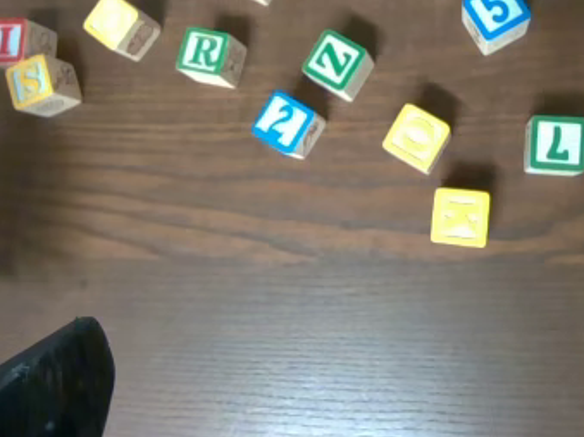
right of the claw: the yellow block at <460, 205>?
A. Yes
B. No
A

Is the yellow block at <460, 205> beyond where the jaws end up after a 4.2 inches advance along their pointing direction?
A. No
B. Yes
B

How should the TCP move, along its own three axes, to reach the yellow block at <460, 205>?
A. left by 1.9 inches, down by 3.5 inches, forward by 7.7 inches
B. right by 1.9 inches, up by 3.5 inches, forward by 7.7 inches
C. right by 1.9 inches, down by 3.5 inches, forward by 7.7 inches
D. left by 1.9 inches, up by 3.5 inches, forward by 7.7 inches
C

